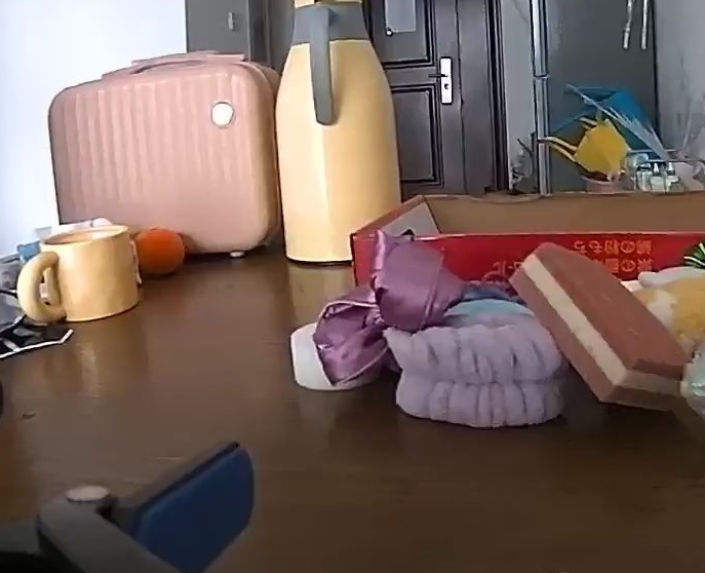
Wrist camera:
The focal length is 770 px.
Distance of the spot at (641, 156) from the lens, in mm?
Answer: 2557 millimetres from the camera.
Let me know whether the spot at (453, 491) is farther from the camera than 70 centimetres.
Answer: No.
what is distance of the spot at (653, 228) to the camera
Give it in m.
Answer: 0.756 metres from the camera.
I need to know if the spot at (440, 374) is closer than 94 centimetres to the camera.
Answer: Yes.
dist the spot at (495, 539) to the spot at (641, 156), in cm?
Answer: Estimated: 251.4 centimetres.
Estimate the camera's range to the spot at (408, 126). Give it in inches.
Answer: I'd say 201.1 inches.
